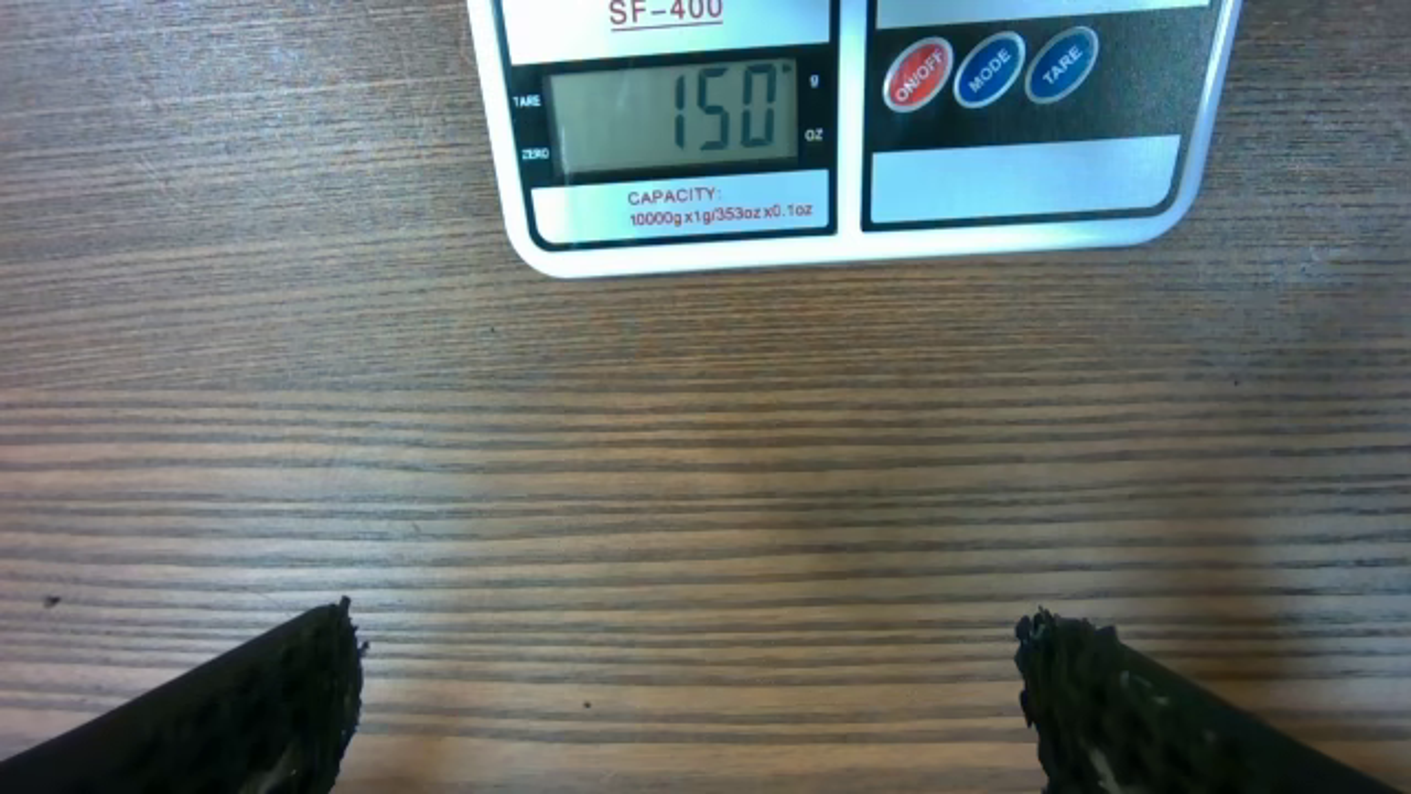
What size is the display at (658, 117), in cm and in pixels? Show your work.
Physical size ≈ 5.1 cm
Opposite edges: (552, 125), (796, 108)
Size in pixels = √((796 - 552)² + (125 - 108)²) = 245 px
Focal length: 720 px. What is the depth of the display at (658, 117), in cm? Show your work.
Distance = focal length · physical size / size in pixels = 720 · 5.1 / 245 = 15.0 cm
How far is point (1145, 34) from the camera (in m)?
0.142
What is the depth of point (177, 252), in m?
0.179
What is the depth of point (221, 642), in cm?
21.6
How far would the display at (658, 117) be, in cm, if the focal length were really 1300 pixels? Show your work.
Distance = focal length · physical size / size in pixels = 1300 · 5.1 / 245 = 27.1 cm
